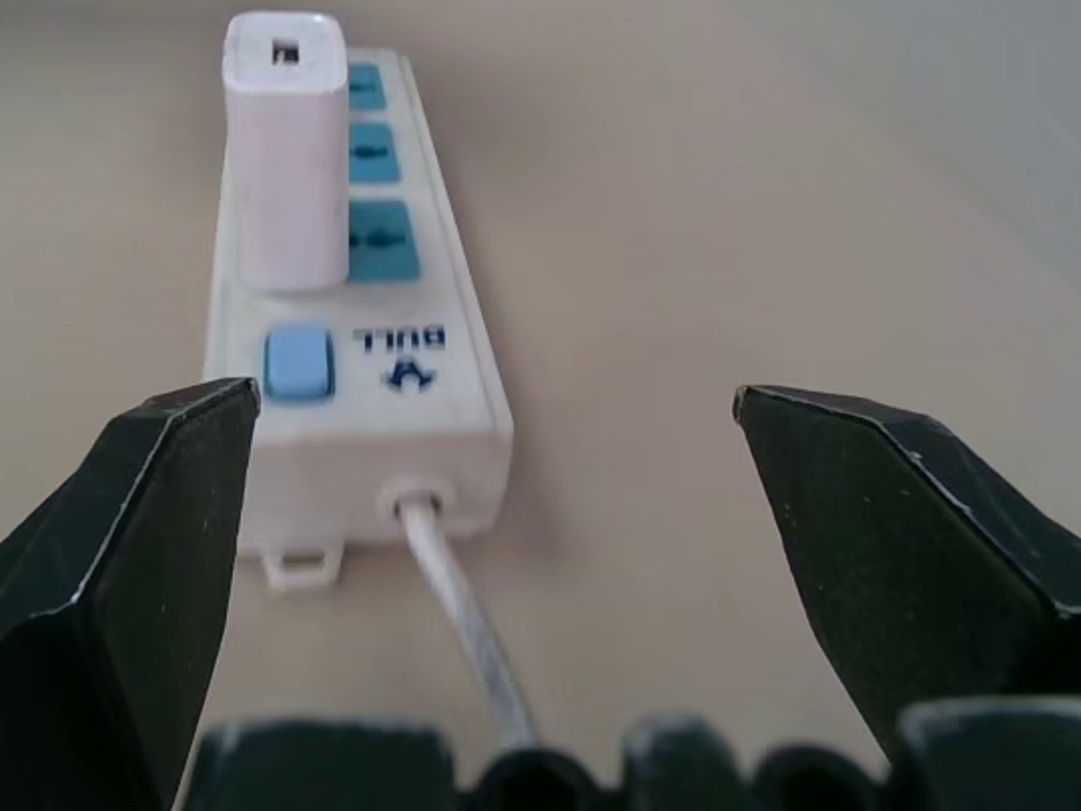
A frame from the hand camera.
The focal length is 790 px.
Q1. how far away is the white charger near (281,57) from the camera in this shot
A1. about 15.3cm

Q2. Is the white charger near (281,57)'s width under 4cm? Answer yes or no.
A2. yes

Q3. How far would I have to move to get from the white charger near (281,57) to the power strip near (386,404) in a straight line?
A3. about 7.0cm

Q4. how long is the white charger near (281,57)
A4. about 5.9cm

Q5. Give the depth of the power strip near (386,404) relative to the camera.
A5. about 15.3cm

